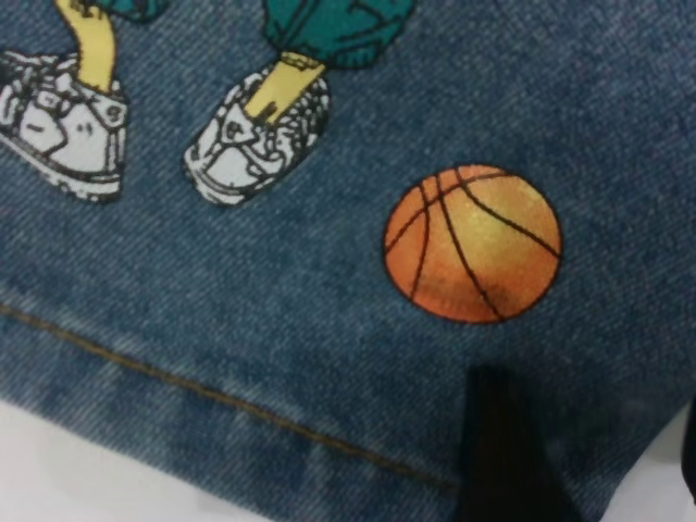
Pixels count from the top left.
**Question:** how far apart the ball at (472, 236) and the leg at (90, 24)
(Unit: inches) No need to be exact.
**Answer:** 3 inches

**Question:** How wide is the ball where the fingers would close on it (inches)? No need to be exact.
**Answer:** 1 inch

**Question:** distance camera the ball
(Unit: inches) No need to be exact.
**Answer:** 4 inches

